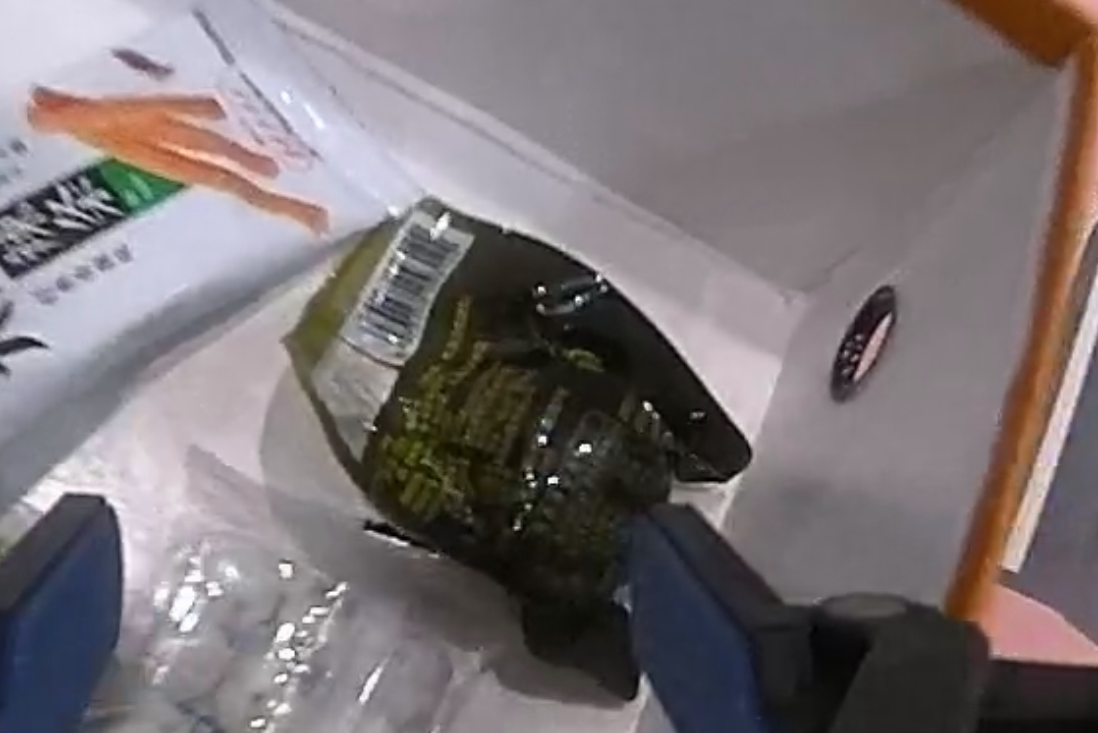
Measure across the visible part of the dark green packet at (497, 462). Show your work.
True size ≈ 5.9 cm
Endpoints: (423, 546), (637, 307)
Apparent size = √((637 - 423)² + (546 - 307)²) = 321 px
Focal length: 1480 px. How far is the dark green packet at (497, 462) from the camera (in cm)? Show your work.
Depth = focal length · true size / apparent size = 1480 · 5.9 / 321 = 27.2 cm
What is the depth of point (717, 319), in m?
0.306
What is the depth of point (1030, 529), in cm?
30.0
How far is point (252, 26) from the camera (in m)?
0.312
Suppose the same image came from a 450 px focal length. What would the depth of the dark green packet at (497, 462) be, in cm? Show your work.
Depth = focal length · true size / apparent size = 450 · 5.9 / 321 = 8.3 cm
